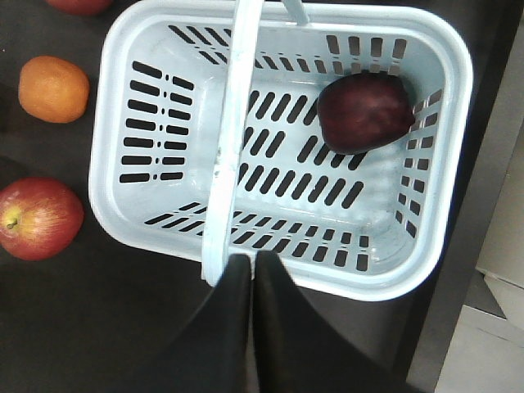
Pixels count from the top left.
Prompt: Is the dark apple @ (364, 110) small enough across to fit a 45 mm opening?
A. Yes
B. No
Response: B.

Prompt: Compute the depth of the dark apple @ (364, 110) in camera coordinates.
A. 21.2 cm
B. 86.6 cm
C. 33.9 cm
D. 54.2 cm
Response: C.

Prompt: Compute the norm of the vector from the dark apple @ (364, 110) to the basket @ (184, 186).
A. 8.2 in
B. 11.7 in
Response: A.

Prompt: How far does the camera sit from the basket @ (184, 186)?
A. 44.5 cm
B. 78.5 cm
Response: A.

